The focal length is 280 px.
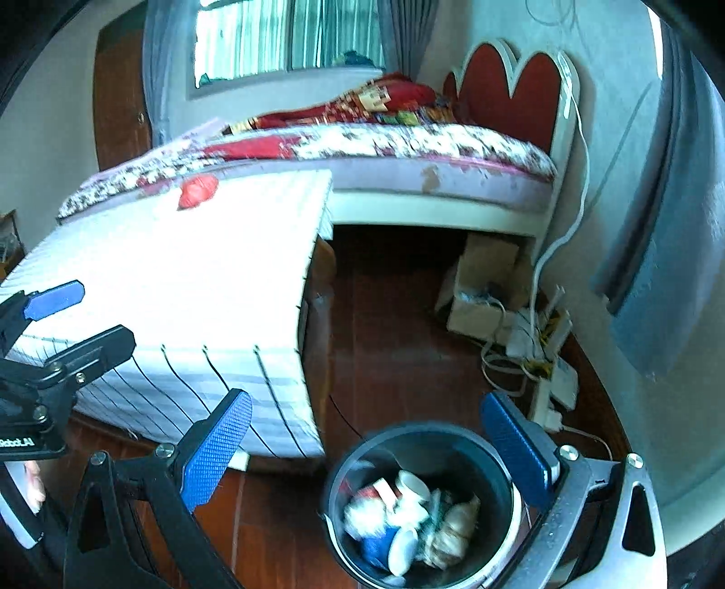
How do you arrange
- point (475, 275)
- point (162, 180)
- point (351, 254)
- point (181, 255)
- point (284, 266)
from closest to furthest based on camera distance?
point (284, 266) → point (181, 255) → point (162, 180) → point (475, 275) → point (351, 254)

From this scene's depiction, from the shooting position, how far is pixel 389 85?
1.176 meters

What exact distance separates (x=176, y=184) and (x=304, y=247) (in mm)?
657

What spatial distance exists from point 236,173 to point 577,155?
1008 millimetres

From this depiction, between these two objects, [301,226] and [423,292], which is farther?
[423,292]

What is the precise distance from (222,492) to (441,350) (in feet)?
2.173

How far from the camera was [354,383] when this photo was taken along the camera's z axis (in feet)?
2.207

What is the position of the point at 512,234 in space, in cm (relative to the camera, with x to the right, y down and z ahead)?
(51.4, -27.2, 84.9)

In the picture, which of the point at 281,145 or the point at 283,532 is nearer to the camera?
the point at 283,532

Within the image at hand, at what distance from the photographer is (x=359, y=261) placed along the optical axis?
110.8 cm

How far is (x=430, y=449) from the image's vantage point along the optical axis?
379 mm

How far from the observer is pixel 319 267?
0.708 m

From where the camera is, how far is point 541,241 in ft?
2.665

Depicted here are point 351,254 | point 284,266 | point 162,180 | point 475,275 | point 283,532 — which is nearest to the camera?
point 284,266

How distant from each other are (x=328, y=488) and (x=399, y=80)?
185.8 cm

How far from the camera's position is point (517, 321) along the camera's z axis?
0.716 metres

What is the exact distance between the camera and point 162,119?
1344 mm

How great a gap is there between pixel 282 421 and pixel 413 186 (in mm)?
657

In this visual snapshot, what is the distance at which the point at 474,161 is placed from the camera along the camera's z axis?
65.6 cm

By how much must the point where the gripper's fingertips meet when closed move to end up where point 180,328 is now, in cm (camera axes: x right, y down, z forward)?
(-15.4, -2.3, 6.5)

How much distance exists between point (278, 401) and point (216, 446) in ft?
0.561

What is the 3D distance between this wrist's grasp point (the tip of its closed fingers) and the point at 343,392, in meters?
0.546

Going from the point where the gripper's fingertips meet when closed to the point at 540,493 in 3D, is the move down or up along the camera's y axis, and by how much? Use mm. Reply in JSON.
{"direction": "down", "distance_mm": 17}

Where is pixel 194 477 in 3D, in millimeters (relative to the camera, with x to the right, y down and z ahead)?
(-51, 50, 61)

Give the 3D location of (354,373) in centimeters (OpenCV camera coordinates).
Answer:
(-2.7, 15.6, 69.6)

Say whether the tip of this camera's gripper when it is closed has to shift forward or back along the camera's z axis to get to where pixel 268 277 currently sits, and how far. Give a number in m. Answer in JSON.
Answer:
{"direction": "forward", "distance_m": 0.110}

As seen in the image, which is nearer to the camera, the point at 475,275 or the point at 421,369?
the point at 421,369
